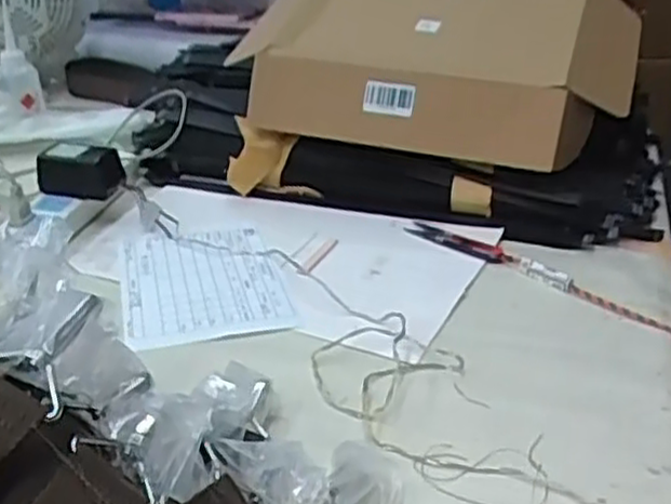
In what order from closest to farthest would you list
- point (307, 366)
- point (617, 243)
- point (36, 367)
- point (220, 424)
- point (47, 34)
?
point (36, 367) → point (220, 424) → point (307, 366) → point (617, 243) → point (47, 34)

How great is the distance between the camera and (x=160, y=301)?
2.204ft

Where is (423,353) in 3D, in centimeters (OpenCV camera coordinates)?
(6.4, 7.4, 59.3)

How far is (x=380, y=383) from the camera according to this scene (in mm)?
559

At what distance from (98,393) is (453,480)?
21.6 centimetres

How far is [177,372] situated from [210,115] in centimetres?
43.6

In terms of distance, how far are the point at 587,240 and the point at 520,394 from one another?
24.8 cm

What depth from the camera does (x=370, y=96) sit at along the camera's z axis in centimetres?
82.2

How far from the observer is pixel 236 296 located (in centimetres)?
67.3

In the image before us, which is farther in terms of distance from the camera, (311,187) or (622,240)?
(311,187)

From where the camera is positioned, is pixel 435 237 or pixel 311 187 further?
pixel 311 187

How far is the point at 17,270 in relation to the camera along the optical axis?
1.320ft

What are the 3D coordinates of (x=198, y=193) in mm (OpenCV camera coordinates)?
(-154, -66, 888)

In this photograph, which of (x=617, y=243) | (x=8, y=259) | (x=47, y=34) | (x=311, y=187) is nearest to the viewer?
(x=8, y=259)

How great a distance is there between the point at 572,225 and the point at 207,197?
1.261 feet

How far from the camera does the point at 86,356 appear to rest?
0.379m

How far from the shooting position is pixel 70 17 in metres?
1.254

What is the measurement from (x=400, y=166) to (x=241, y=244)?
0.584 feet

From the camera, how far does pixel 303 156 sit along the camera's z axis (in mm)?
859

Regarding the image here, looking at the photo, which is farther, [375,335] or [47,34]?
[47,34]

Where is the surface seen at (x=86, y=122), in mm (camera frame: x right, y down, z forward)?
(-328, -171, 1038)

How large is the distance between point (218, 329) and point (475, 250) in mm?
259

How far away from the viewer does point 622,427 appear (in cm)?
52.4
